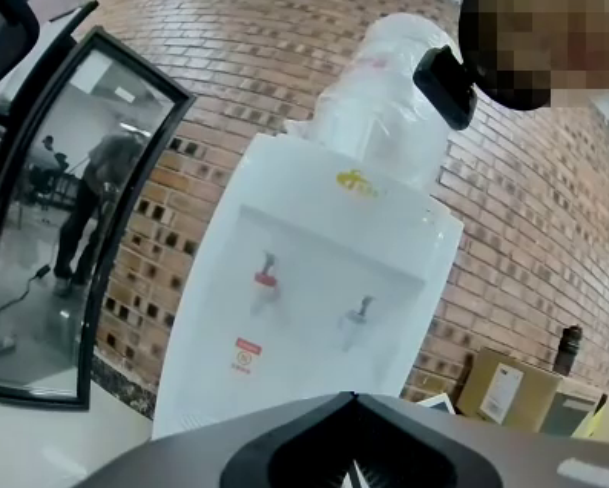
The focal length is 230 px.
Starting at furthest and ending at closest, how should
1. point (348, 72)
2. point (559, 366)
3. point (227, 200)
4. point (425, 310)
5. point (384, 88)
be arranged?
point (559, 366) > point (348, 72) > point (384, 88) > point (227, 200) > point (425, 310)

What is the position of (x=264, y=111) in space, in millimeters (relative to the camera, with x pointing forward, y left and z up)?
(754, 142, 442)

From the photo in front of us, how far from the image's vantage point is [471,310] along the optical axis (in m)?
0.598

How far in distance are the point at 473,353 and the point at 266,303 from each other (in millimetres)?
730

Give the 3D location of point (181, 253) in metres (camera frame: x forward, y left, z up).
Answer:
(0.702, 0.380, -0.022)

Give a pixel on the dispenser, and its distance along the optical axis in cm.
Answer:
(319, 315), 25.0 cm

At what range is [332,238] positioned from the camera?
0.257 meters

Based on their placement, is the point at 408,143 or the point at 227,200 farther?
the point at 408,143

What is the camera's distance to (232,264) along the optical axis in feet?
0.862

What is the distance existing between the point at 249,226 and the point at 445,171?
70.0 cm

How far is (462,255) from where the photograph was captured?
62.9cm

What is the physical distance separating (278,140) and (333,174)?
83 millimetres

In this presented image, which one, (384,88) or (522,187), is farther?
(522,187)

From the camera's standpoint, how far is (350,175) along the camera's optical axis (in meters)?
0.267

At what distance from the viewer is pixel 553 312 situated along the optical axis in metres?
0.558

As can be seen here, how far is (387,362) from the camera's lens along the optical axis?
23.7 cm

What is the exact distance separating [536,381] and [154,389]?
1113 millimetres

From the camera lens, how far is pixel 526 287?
0.588m
